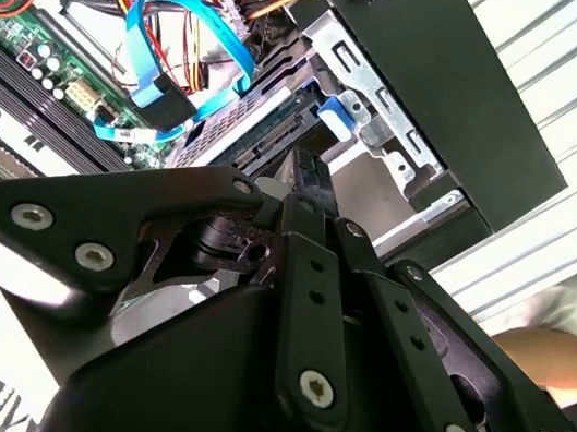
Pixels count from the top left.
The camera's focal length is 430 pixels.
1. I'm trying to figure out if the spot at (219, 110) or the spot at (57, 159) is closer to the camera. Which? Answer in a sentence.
Depth-wise, of the spot at (219, 110) and the spot at (57, 159), the nearer is the spot at (219, 110).
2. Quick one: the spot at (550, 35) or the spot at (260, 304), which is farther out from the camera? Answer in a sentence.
Between the spot at (260, 304) and the spot at (550, 35), the greater distance from the camera belongs to the spot at (550, 35).
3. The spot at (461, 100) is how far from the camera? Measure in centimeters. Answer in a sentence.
The camera is separated from the spot at (461, 100) by 16.3 cm.
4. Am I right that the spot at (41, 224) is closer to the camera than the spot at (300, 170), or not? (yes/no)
Yes.
